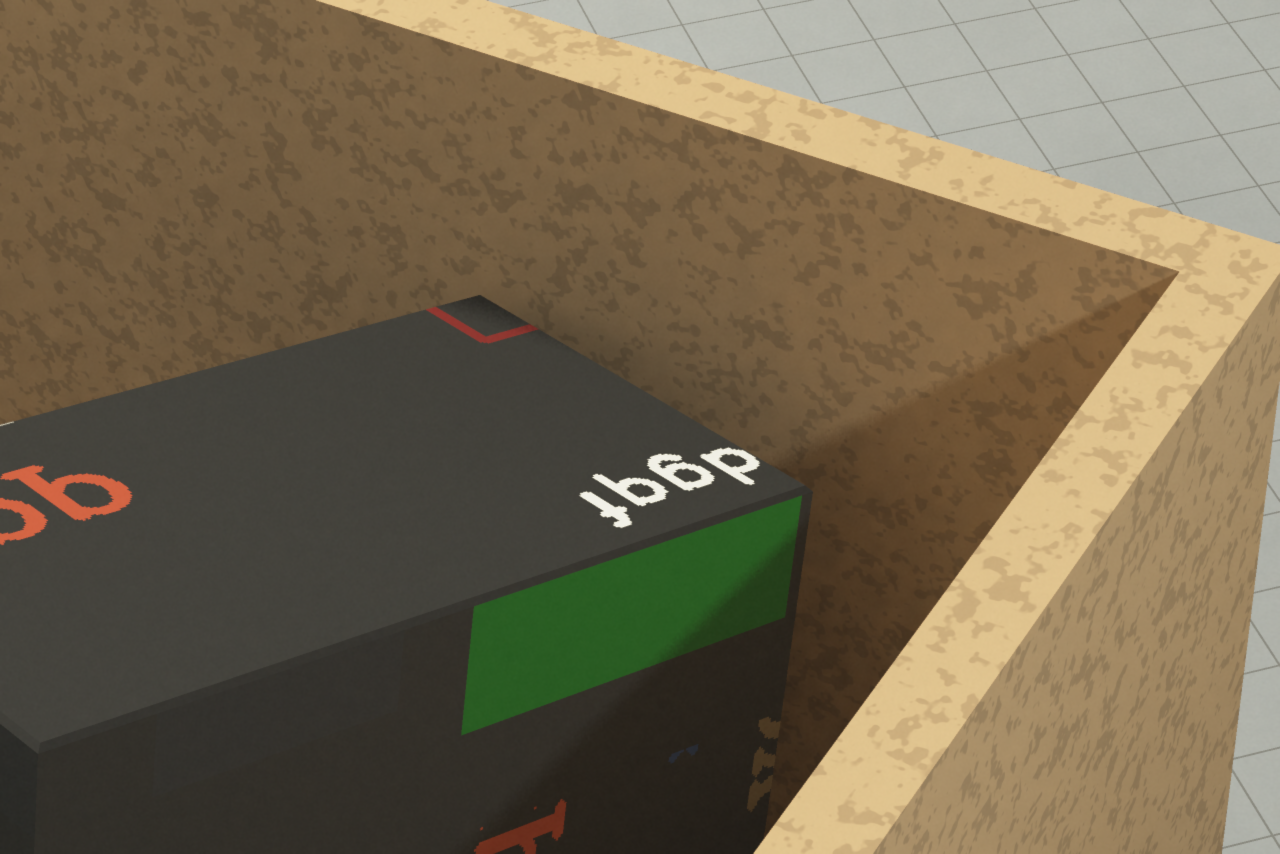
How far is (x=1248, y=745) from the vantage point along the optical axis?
659 millimetres

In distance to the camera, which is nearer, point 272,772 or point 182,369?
point 272,772

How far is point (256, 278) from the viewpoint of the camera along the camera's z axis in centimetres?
57.6

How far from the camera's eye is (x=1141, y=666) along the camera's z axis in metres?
0.484

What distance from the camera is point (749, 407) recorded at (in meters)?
0.538

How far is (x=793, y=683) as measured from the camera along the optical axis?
22.35 inches

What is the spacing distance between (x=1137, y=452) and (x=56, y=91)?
19.5 cm

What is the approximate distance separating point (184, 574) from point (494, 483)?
0.048 metres

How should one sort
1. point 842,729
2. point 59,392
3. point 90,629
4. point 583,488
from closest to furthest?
1. point 90,629
2. point 583,488
3. point 842,729
4. point 59,392

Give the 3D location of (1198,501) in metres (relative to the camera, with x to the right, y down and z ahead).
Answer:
(0.071, 0.009, 0.484)

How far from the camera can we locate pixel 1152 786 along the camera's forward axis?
50.9cm

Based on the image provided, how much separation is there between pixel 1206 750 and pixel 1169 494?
72mm

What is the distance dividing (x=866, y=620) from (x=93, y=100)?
0.139m

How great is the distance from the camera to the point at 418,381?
1.703ft

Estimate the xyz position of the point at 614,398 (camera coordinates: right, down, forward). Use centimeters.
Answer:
(-0.3, -0.4, 52.1)

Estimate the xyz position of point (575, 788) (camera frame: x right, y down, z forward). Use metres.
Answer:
(-0.008, 0.047, 0.495)

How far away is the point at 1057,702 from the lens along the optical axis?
45.5cm

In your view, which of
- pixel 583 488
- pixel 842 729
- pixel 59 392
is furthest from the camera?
pixel 59 392

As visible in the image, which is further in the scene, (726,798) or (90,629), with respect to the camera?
(726,798)

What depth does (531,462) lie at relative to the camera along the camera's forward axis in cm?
50.1

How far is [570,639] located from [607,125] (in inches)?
3.06

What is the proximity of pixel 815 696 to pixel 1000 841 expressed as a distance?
0.117 metres
